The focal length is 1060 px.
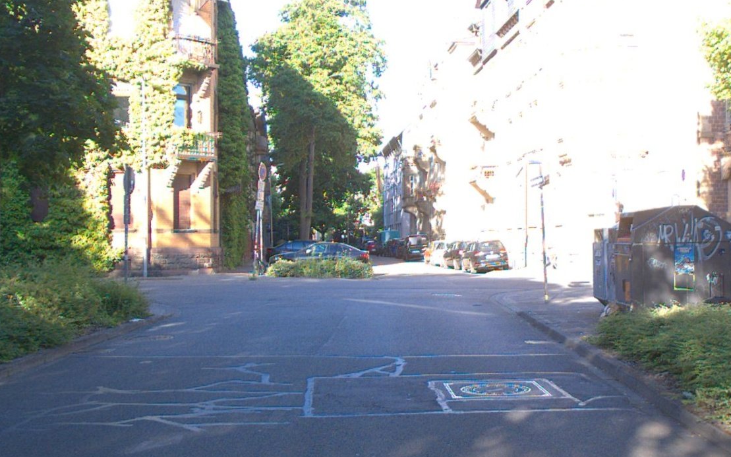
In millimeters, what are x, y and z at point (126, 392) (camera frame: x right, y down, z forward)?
(-2431, 1598, 11034)

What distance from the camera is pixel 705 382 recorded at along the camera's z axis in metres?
9.58

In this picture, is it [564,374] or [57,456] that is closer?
[57,456]

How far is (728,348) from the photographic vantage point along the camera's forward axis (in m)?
9.58

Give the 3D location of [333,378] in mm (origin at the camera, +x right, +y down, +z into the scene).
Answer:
(-347, 1579, 11765)

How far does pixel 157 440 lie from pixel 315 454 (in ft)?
4.68

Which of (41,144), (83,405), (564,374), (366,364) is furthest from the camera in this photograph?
(41,144)

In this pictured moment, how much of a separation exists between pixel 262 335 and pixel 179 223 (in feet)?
84.4

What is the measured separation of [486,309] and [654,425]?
44.6 feet

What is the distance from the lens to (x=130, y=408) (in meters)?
9.97

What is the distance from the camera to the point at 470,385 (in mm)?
11152

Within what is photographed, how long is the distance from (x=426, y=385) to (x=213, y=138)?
32.0m

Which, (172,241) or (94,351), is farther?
(172,241)

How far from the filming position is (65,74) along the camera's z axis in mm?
15495

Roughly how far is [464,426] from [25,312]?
7831 millimetres

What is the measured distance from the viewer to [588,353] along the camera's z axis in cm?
1376

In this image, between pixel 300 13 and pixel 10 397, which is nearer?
pixel 10 397

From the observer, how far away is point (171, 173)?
135ft

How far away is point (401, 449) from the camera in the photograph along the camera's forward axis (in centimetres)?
788

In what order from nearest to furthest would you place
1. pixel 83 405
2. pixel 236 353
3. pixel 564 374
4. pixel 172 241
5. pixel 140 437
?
pixel 140 437, pixel 83 405, pixel 564 374, pixel 236 353, pixel 172 241

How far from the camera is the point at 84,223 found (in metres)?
40.4

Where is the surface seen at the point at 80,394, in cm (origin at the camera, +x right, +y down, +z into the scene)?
(-292, 162, 1113)

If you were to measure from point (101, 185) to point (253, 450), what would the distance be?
33.7m
